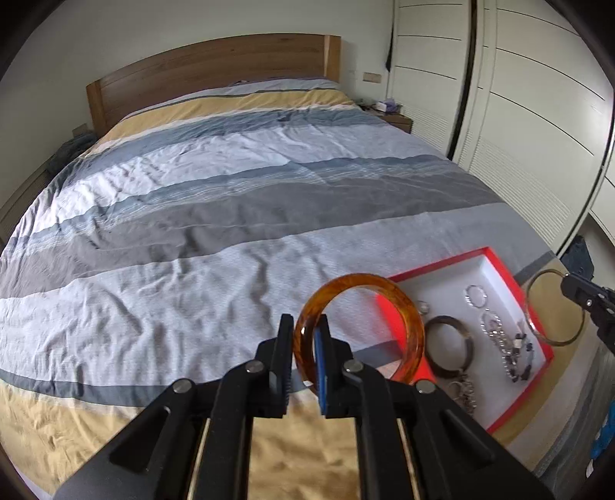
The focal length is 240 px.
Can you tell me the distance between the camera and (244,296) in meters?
0.268

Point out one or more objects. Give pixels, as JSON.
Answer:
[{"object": "amber bangle", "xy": [359, 327]}]

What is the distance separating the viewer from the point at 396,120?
4.607 feet

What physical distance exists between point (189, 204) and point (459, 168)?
72.6 cm

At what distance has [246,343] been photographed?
22.8cm

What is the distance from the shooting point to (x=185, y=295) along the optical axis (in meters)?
0.263

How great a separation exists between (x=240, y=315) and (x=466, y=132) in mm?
1558

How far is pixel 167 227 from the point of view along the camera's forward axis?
34.7 cm

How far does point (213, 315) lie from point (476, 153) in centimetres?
151.9

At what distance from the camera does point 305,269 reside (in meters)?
0.296

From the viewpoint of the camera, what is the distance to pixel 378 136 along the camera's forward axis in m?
0.707

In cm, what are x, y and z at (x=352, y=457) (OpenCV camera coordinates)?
(4.2, 17.4, 14.9)

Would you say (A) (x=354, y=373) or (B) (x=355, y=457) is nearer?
(A) (x=354, y=373)

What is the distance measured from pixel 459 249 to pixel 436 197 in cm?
15.2

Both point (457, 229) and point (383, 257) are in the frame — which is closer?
point (383, 257)

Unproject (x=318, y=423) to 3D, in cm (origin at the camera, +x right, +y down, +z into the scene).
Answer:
(1.2, 14.7, 17.4)

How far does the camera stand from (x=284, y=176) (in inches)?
18.22

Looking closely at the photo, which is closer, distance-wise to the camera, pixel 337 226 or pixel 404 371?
pixel 404 371
